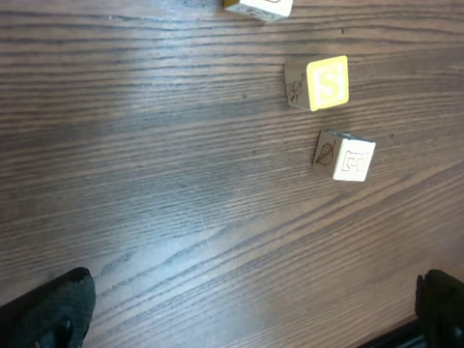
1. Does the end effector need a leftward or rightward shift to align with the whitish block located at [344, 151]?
Right
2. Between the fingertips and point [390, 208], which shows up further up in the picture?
Point [390, 208]
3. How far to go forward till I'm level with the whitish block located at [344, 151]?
13.4 cm
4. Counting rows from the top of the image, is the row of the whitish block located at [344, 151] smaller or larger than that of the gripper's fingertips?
Smaller
